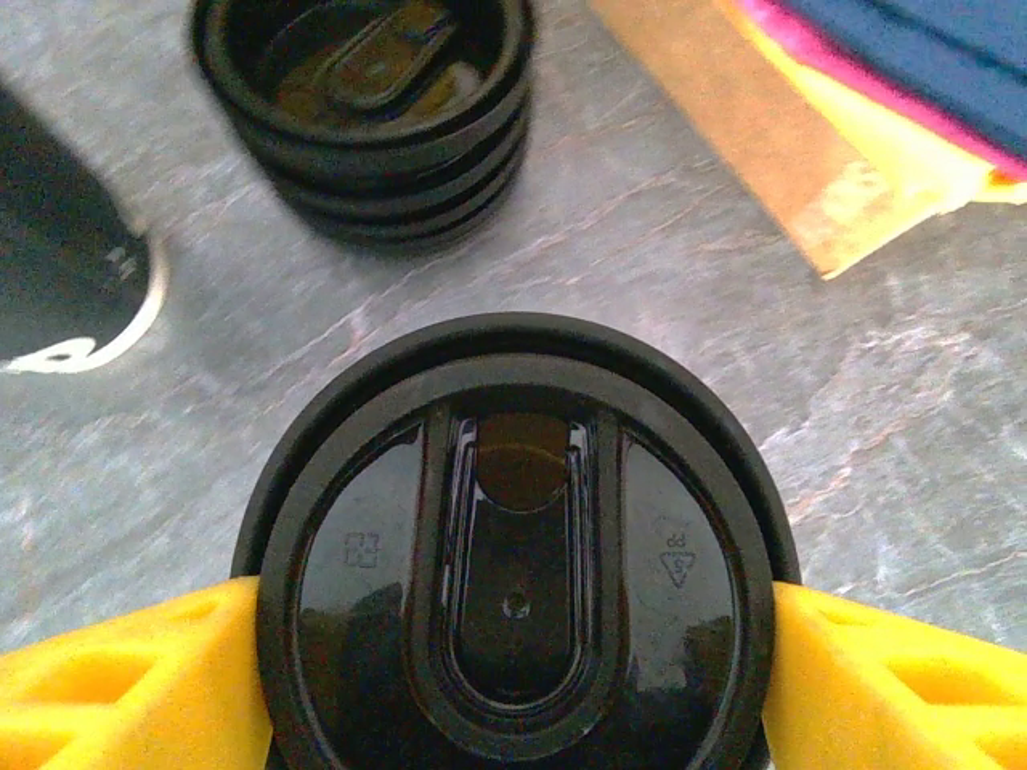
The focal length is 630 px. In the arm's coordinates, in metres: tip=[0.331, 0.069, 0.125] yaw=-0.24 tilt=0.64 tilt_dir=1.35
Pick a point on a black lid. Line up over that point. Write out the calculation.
Black lid: at (514, 544)
Going straight down, the gripper lands at: (522, 615)
Gap right in the picture ≈ -0.002 m
Gap up in the picture ≈ 0.011 m
Picture right, in the arm's axes = (cos(yaw), sin(yaw)) = (cos(-0.24), sin(-0.24)) = (0.971, -0.238)
Picture up, in the arm's axes = (-sin(yaw), cos(yaw)) = (0.238, 0.971)
Move = gap right * picture right + gap up * picture up = -0.002 * (0.971, -0.238) + 0.011 * (0.238, 0.971) = (0.001, 0.011) m
Target = tip + move = (0.331, 0.069) + (0.001, 0.011) = (0.332, 0.080) m
Length of the move = sqrt(0.001^2 + 0.011^2) = 0.011 m
Lined up before moving (within 0.02 m)? 0.011 < 0.02, so yes
